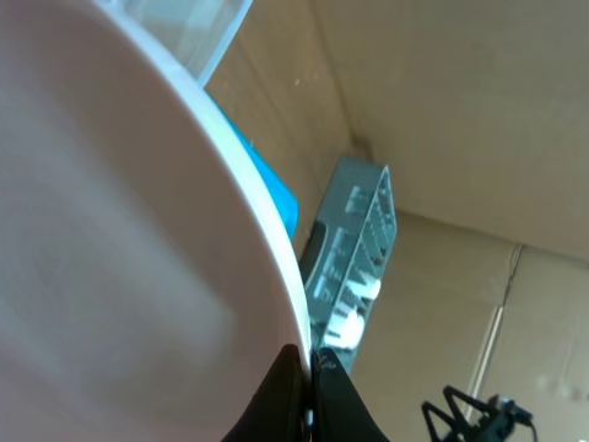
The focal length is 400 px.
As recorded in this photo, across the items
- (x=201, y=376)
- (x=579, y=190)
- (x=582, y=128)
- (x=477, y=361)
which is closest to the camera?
(x=201, y=376)

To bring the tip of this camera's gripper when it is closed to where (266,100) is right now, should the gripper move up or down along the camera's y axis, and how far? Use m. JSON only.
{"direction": "up", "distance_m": 0.193}

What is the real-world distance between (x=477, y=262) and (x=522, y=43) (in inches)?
31.93

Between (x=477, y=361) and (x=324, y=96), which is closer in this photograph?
(x=324, y=96)

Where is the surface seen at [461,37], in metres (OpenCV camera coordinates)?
(0.220, -0.241, 0.514)

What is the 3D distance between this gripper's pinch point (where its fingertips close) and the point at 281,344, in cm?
0.8

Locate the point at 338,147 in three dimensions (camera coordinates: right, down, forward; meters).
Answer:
(0.092, -0.152, 0.829)

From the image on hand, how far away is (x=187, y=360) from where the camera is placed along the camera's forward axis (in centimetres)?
12.4

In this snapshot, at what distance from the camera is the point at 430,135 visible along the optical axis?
0.77 meters

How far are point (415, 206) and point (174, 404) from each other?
1113 millimetres

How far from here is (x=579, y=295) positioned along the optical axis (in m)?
1.07

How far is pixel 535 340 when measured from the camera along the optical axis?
1.07 metres

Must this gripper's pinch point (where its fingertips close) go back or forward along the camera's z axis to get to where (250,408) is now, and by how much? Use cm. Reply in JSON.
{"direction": "back", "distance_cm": 3.1}

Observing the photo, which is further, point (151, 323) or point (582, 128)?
point (582, 128)

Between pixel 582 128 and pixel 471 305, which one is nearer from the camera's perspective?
pixel 582 128

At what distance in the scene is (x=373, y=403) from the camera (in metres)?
1.16

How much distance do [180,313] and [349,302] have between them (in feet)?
3.03

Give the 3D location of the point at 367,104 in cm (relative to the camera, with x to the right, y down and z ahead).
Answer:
(14.1, -22.3, 76.1)

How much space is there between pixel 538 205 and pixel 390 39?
546 mm

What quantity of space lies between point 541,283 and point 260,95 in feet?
3.32

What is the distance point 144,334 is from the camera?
128 mm

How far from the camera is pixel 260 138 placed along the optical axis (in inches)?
21.27

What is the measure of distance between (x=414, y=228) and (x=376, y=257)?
0.612ft

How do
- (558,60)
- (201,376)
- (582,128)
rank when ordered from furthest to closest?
(582,128), (558,60), (201,376)

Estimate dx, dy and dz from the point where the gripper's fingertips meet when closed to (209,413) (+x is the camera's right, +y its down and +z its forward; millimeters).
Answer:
(-29, 26, 30)

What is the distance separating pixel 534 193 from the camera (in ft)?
2.70

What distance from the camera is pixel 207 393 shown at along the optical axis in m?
0.12
